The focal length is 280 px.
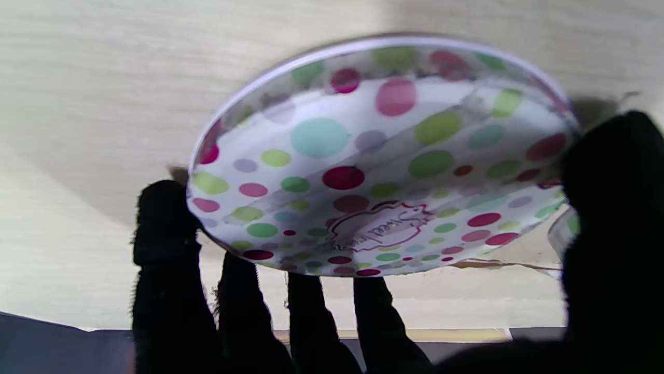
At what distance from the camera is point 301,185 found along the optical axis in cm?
7.1

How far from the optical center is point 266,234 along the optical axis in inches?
3.61

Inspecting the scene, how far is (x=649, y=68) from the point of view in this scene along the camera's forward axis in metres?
0.07

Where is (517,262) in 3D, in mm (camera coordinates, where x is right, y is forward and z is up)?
(127, 189, -51)

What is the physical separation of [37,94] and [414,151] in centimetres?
9.8

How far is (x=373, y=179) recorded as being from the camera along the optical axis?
0.07 meters

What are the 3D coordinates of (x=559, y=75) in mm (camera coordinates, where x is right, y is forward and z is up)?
(59, 71, 28)

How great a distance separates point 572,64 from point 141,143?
12.2 centimetres

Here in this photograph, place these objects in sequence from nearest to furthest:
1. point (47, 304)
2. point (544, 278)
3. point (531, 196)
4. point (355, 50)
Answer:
point (355, 50), point (531, 196), point (544, 278), point (47, 304)

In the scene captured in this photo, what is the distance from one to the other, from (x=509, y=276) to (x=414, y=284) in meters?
0.07

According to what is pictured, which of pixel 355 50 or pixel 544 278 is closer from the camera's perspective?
pixel 355 50

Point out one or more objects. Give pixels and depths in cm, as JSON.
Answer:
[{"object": "lid", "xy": [373, 156], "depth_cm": 6.3}]

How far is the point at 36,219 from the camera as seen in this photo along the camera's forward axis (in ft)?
0.43

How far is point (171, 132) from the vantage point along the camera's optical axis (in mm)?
86

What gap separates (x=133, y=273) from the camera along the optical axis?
20.2cm

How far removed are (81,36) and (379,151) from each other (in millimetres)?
70

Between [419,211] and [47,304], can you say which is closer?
[419,211]

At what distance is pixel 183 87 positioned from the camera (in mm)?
72
